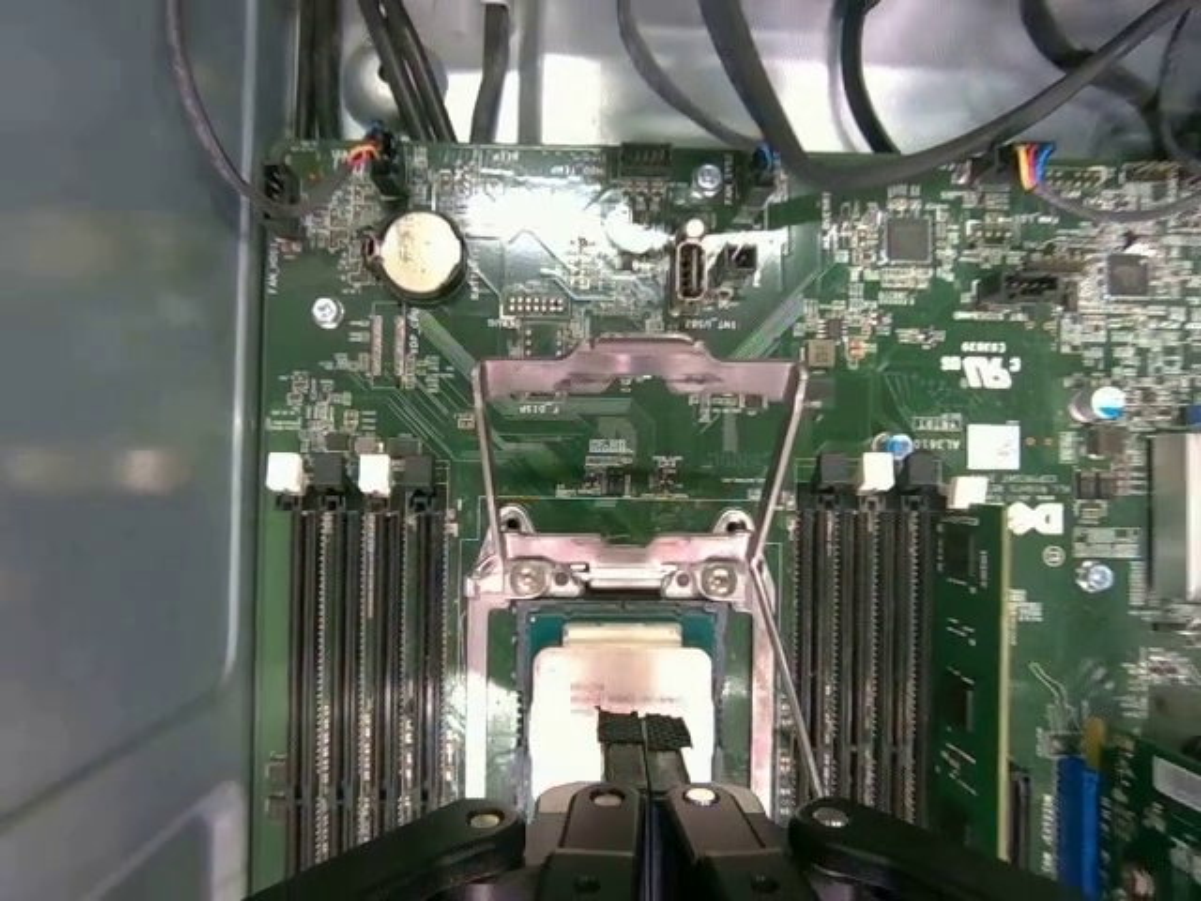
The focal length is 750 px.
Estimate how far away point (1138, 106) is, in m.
0.192
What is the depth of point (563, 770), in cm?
17.5
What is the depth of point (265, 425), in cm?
18.6
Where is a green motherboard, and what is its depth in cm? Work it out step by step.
Pixel: (986, 342)
Endpoints: (261, 516), (1149, 516)
Span in the image = 1149 - 261 = 888 px
Actual span: about 22.6 cm
Depth = focal length * actual span / span in the image = 750 * 22.6 / 888 = 19.1 cm
